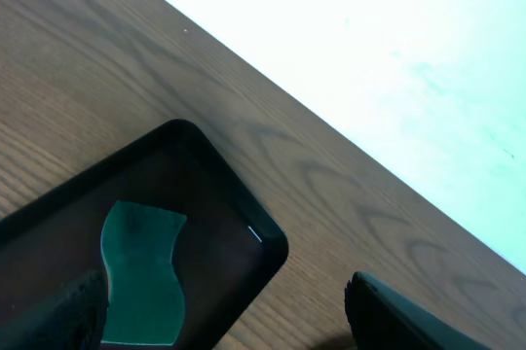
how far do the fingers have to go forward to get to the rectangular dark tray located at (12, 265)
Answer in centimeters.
12.6 cm along the approach axis.
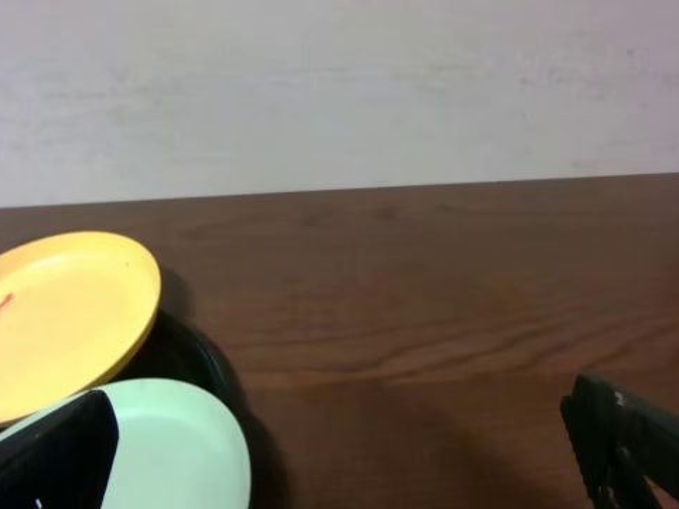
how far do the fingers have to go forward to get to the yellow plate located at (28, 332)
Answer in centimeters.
22.2 cm along the approach axis.
